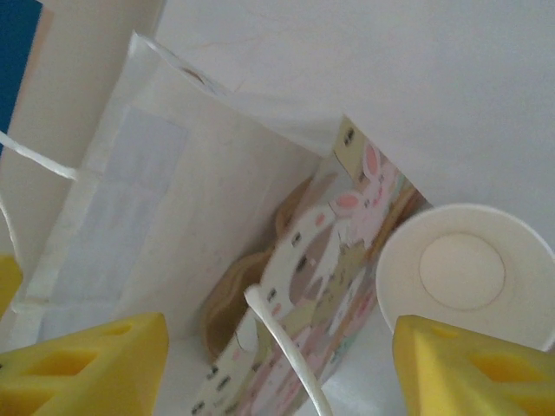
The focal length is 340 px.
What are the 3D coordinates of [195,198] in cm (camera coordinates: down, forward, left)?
(-0.6, 22.9, 5.4)

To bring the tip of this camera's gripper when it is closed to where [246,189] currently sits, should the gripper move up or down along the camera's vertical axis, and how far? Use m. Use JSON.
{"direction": "up", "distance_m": 0.049}

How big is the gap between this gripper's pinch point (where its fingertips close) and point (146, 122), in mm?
132

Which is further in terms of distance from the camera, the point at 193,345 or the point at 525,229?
the point at 193,345

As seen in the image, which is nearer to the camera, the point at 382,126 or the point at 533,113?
the point at 533,113

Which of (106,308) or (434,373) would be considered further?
(106,308)

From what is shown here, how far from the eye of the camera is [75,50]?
533 millimetres

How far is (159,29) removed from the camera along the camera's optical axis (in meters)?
0.55

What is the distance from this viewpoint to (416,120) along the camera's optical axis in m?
0.34

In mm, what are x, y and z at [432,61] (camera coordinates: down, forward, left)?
(-148, 343, -159)

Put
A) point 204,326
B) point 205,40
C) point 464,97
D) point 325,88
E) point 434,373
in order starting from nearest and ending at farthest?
1. point 434,373
2. point 204,326
3. point 464,97
4. point 325,88
5. point 205,40

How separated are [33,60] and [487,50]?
1.924 ft

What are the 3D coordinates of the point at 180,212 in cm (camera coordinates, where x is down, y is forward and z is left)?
(0.3, 22.3, 6.2)

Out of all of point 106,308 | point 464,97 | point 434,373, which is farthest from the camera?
point 464,97

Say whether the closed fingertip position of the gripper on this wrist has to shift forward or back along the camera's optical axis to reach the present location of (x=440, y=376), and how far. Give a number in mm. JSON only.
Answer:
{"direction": "back", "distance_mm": 26}

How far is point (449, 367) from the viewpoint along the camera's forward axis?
0.07 metres

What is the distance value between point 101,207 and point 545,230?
0.34 m

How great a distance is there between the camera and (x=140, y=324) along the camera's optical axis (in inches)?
3.20

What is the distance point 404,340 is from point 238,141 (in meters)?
0.19

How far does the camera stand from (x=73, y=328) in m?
0.20

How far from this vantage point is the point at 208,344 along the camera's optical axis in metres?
0.28

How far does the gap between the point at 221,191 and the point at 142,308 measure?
0.10 m

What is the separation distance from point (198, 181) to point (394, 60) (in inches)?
10.43

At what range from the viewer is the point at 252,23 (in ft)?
1.50

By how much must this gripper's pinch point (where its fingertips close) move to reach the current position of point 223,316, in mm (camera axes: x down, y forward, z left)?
(58, 193, 46)

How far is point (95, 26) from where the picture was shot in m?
0.55

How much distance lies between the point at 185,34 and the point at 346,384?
526mm
